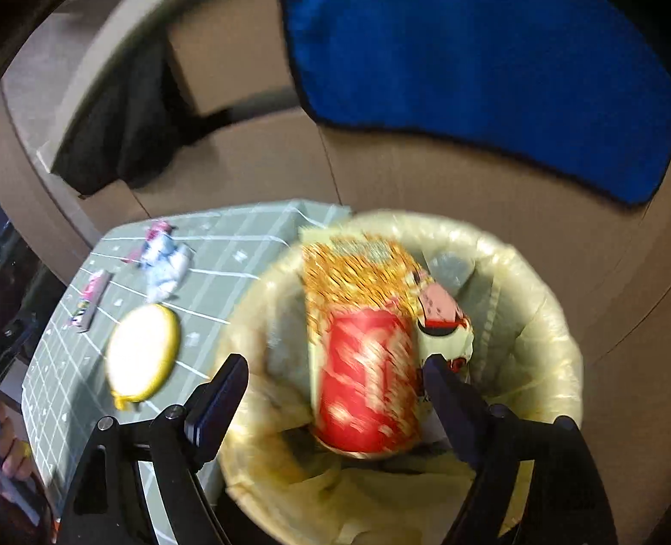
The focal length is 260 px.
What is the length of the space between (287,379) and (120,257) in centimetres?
42.3

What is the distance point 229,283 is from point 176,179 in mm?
230

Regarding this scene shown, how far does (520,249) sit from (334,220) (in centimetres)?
20.9

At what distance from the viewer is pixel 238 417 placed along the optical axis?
0.127 meters

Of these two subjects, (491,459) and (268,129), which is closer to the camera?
(491,459)

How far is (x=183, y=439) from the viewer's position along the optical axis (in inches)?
2.28

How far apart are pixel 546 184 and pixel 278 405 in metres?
0.280

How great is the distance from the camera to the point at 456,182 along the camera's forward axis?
0.709 feet

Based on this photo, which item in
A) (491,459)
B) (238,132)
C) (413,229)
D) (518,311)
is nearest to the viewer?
(491,459)

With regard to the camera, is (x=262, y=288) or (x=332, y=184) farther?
(x=332, y=184)

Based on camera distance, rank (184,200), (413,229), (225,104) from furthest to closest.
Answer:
(184,200) > (225,104) > (413,229)

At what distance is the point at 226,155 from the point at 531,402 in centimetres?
37.1

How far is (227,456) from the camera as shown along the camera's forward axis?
0.116 m

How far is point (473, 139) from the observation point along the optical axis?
17.3cm

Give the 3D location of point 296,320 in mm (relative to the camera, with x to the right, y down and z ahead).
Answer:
(-28, 34, 188)

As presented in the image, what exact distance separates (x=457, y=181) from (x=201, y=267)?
0.278m

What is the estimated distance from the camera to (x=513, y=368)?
155 mm

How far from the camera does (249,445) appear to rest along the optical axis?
11.5 cm

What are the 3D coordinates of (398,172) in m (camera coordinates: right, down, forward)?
(0.059, -0.095, 0.231)

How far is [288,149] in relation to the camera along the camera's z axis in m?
0.249

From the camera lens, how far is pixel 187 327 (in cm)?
21.6

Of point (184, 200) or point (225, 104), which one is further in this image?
point (184, 200)

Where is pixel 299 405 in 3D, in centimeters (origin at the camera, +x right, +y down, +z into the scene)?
(-2.3, 8.6, 15.5)
